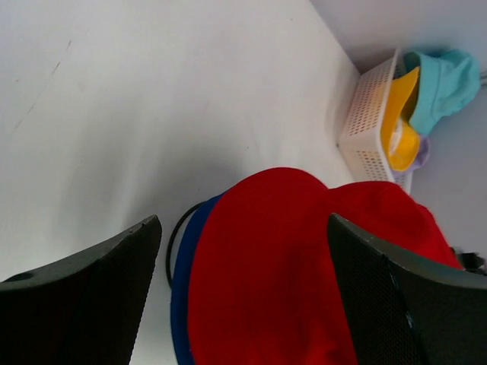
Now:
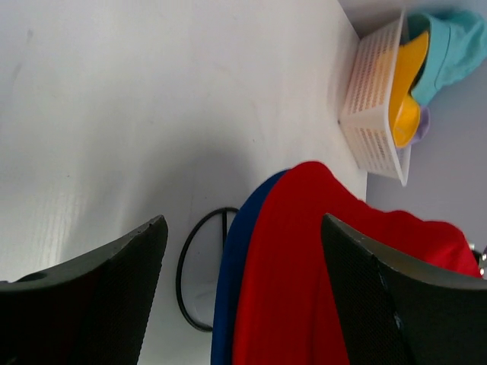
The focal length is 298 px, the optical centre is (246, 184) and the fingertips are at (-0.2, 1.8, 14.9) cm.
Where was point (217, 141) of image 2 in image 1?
[214, 146]
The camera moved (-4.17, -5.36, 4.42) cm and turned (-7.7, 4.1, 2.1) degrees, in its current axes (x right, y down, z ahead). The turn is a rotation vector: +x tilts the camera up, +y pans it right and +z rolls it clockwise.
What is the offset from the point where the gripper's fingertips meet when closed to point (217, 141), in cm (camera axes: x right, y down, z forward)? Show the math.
In image 1: (214, 146)
Lens distortion: small
Without the rotation = (214, 146) rotated by (7.7, -4.1, -2.1) degrees = (189, 105)
Disparity in y = 105 - 141 = -36 px
Pixels from centre = 105 - 184 = -79 px
Depth = (focal length * move down - pixels from centre * move ahead) / disparity = (298 * (-5.36) - (-79) * 4.42) / (-36) = (-1597.28 - (-349.18)) / (-36) = -1248.1 / (-36) = 34.7 cm
Right of the camera = (x - centre x) * depth / focal length = (217 - 246) * 34.7 / 298 = -3.4 cm
Down from the camera = (y - centre y) * depth / focal length = (141 - 184) * 34.7 / 298 = -5.0 cm
Offset = (right, down, depth) - fingertips = (-3.4, -5.0, 34.7) - (-0.2, 1.8, 14.9) = (-3.2, -6.8, 19.8) cm
Between the fingers? no
